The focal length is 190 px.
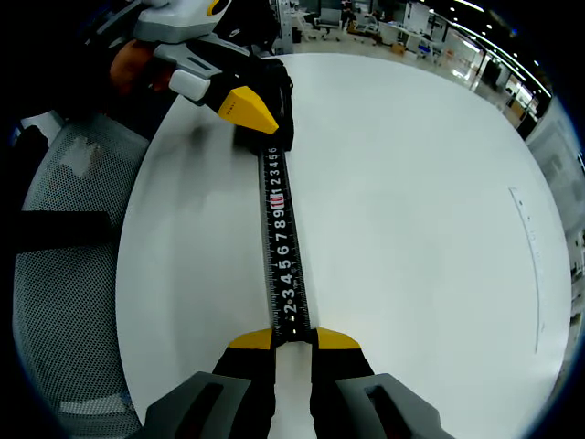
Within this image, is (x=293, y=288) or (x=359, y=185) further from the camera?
(x=359, y=185)

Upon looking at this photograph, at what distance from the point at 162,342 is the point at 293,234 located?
15.2 centimetres

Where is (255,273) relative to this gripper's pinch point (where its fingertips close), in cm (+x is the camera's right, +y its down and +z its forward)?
(-3.4, -3.2, 1.8)

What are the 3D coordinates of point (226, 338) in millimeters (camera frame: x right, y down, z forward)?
(-52, 80, 126)

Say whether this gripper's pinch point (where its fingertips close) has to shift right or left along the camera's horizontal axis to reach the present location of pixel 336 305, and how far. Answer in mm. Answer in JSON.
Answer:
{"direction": "right", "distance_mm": 27}

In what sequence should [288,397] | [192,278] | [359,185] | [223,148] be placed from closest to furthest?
[288,397] → [192,278] → [359,185] → [223,148]

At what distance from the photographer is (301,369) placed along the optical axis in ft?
0.377

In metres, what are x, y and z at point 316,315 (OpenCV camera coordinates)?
(0.016, 0.059, 0.130)

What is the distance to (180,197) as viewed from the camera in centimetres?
17.3

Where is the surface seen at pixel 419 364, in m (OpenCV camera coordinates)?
(0.103, 0.108, 0.109)

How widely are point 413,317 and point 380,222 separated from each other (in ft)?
0.279

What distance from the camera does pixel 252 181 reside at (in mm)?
173

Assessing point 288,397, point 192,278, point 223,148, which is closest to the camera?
point 288,397

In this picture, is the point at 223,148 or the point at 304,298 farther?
the point at 223,148

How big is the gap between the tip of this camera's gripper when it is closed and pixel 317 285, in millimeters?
30

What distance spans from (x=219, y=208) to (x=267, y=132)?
0.079 m

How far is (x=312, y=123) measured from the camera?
19.9 cm

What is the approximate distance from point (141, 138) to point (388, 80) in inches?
18.05

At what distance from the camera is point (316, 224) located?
155 millimetres

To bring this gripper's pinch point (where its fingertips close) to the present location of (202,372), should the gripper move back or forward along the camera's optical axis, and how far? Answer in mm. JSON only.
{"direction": "back", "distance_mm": 72}

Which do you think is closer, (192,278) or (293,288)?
(293,288)

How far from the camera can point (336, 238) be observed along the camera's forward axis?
150mm

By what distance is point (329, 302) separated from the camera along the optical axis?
13.3 cm

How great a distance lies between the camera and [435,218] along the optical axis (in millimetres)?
152

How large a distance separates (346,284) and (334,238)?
38 mm

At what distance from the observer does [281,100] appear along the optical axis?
0.147 meters

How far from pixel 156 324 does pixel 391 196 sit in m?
0.246
